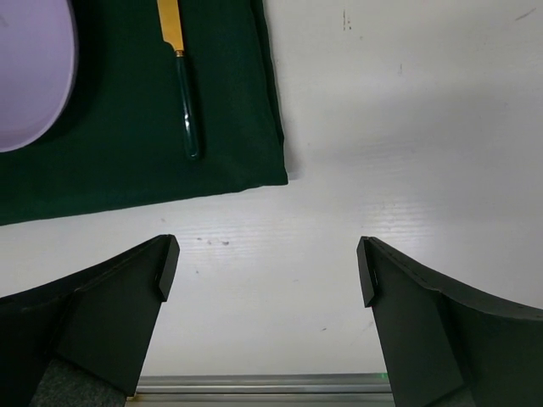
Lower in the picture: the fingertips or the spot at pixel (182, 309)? The spot at pixel (182, 309)
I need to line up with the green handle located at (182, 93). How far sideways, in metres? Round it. Left by 0.07 metres
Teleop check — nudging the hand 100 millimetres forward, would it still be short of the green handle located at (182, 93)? Yes
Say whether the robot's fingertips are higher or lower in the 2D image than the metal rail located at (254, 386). Higher
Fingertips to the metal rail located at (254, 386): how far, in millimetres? Approx. 300 millimetres
